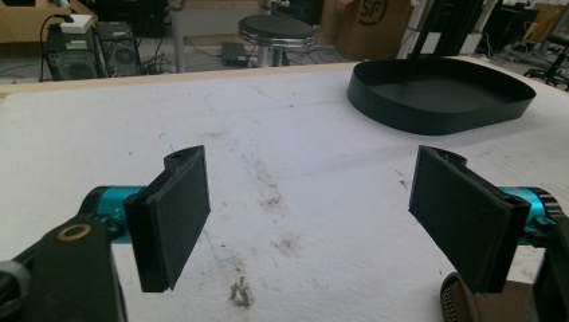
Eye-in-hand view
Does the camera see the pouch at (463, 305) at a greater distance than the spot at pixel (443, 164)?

yes

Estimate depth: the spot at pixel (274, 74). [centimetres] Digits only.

41.7

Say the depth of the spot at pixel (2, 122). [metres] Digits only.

0.255

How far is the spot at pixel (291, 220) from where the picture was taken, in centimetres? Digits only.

20.5

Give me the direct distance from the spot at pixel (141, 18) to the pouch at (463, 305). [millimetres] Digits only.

2658

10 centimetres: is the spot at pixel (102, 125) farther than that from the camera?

yes

